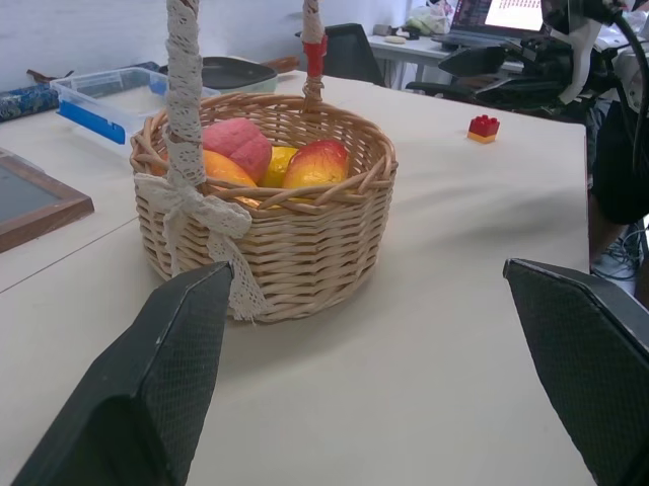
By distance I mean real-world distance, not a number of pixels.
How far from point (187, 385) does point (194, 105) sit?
15.5 cm

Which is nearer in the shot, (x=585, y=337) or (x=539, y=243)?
(x=585, y=337)

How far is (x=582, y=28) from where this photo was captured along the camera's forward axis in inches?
12.63

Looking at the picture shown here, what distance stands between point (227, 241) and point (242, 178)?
80 mm

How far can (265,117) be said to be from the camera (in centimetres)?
37.1

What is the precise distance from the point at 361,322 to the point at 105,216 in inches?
10.46

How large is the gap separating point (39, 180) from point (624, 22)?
547 millimetres

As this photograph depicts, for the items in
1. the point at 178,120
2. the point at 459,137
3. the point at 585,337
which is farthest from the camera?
the point at 459,137

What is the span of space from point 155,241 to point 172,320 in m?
0.20

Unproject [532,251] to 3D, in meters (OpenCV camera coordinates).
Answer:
(0.197, 0.006, 0.376)

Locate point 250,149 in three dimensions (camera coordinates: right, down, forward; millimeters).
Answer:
(-56, -74, 308)

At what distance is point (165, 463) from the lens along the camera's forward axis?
0.06m

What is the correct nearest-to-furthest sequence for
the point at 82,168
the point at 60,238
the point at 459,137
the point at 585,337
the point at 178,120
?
the point at 585,337 < the point at 178,120 < the point at 60,238 < the point at 82,168 < the point at 459,137

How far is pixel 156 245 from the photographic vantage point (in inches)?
10.07

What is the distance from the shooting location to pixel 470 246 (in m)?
0.37

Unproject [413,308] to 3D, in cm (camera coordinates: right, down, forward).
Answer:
(6.7, 4.8, 30.1)

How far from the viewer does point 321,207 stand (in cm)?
22.1

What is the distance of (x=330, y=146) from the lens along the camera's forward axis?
1.008 feet

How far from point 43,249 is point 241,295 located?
0.680ft

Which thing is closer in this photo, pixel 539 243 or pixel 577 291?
pixel 577 291

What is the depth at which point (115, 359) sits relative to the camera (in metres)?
0.06

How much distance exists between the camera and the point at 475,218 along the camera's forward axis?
0.42m

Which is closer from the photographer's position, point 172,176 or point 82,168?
point 172,176
